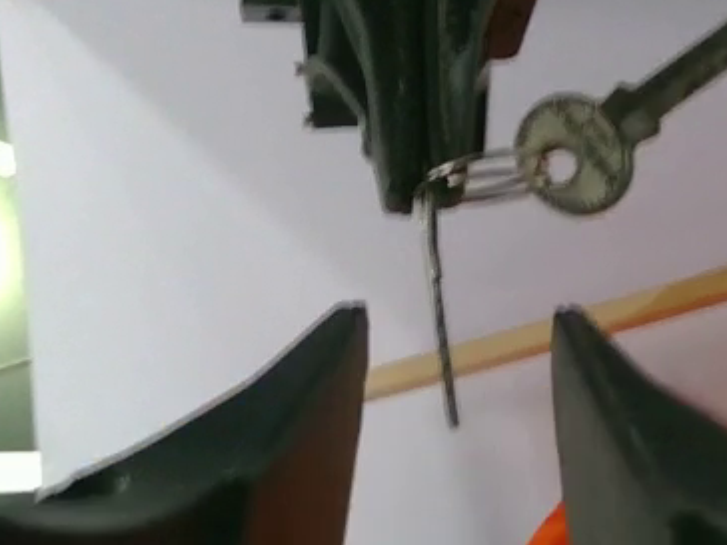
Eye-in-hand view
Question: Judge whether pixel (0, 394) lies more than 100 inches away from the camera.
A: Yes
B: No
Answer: B

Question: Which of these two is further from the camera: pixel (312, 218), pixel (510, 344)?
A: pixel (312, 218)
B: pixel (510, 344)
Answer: A

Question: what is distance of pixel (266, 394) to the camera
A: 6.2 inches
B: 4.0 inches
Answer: B

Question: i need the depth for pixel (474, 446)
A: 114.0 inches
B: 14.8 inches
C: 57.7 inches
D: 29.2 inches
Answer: D

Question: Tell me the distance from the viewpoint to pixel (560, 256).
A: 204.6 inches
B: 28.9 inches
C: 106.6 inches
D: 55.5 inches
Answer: B

